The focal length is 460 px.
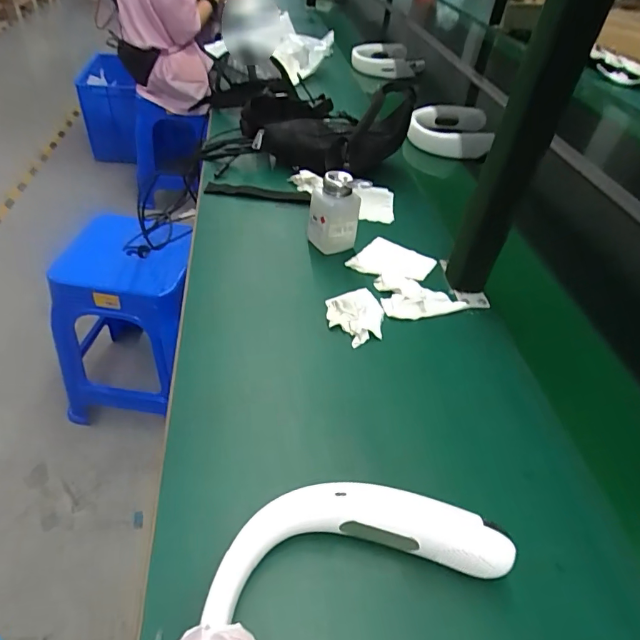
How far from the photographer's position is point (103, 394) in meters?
1.159

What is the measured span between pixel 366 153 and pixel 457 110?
40.9cm

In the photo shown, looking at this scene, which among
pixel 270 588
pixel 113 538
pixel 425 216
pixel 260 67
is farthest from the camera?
pixel 260 67

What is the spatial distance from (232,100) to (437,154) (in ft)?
1.530

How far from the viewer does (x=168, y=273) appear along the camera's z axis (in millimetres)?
1001

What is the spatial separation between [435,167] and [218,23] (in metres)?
1.294

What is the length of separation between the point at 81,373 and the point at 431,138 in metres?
1.004

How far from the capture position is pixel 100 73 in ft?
6.979

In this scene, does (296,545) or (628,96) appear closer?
(296,545)

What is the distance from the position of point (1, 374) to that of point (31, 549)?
0.633 metres

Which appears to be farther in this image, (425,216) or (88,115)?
(88,115)

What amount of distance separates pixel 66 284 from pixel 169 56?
45.45 inches

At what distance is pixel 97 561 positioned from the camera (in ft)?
3.410

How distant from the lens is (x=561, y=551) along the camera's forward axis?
365mm

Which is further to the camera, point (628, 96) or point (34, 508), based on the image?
point (628, 96)

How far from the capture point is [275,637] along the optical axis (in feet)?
1.014

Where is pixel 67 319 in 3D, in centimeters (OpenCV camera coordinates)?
(-58.2, -0.1, 105.5)

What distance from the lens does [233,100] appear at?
101.0 centimetres

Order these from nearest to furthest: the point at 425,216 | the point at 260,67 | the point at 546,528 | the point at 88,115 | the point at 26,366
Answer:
the point at 546,528
the point at 425,216
the point at 260,67
the point at 26,366
the point at 88,115

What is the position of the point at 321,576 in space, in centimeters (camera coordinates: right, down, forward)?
(0.1, 18.8, 33.5)

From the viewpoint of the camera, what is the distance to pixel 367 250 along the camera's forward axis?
0.657 metres

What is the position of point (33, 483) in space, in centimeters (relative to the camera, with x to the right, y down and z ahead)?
(-71.6, 40.9, 114.6)

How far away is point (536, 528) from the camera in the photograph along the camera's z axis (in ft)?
1.242
